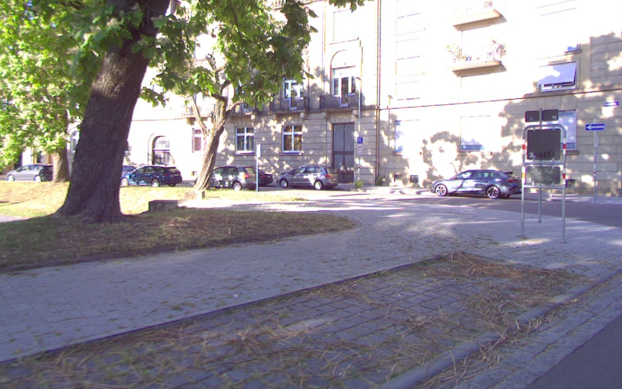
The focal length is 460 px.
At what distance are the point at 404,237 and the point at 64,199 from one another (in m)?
6.17

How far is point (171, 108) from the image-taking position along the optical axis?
137ft

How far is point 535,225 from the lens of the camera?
447 inches

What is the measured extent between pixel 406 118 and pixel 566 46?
10.0 metres

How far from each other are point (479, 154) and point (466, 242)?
22569mm

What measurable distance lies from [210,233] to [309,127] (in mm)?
28825

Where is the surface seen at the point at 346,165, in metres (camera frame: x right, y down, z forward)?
(2.60, -2.08, 35.22)

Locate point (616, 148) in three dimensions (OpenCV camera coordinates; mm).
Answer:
(15538, -2344, 25202)

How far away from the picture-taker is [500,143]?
28937 mm

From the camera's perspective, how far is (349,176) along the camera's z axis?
3510cm

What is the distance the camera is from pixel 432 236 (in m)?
9.11

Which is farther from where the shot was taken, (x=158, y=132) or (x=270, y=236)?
(x=158, y=132)

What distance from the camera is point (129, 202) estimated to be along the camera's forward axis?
61.8ft

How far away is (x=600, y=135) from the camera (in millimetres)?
25616

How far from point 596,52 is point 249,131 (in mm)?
24342

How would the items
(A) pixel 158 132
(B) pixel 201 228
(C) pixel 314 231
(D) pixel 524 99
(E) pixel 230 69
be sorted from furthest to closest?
(A) pixel 158 132
(D) pixel 524 99
(E) pixel 230 69
(C) pixel 314 231
(B) pixel 201 228

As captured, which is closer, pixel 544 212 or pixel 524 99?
pixel 544 212

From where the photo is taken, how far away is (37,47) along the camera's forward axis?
12973 mm

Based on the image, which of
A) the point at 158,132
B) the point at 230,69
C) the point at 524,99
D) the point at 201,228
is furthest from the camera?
the point at 158,132

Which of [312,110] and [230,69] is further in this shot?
[312,110]

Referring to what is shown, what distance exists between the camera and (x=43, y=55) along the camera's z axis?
1137 cm

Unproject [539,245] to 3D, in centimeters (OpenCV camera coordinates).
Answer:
(402, 86, 873)

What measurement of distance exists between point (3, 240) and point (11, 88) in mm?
17315
